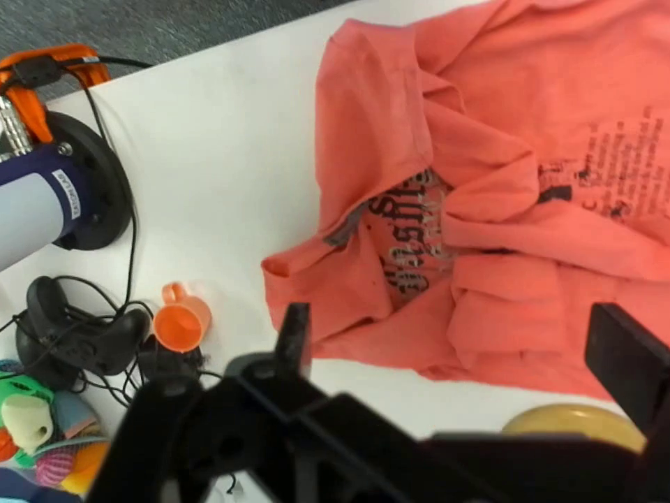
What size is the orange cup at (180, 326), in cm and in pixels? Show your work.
True size ≈ 6.7 cm
Opposite edges: (173, 351), (190, 293)
Size in pixels = √((190 - 173)² + (351 - 293)²) = 60 px
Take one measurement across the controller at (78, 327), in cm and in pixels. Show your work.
True size ≈ 14.9 cm
Opposite edges: (27, 309), (136, 349)
Size in pixels = √((136 - 27)² + (349 - 309)²) = 116 px
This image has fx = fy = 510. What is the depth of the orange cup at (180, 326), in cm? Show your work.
Distance = focal length × true size / size in pixels = 510 × 6.7 / 60 = 57.0 cm
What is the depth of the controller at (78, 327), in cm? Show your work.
Distance = focal length × true size / size in pixels = 510 × 14.9 / 116 = 65.5 cm
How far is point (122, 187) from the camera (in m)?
0.55
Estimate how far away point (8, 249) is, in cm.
46.6
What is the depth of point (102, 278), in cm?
63.8
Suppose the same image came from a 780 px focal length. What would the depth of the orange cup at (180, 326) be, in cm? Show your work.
Distance = focal length × true size / size in pixels = 780 × 6.7 / 60 = 87.1 cm
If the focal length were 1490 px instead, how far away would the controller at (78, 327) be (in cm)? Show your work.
Distance = focal length × true size / size in pixels = 1490 × 14.9 / 116 = 191.4 cm
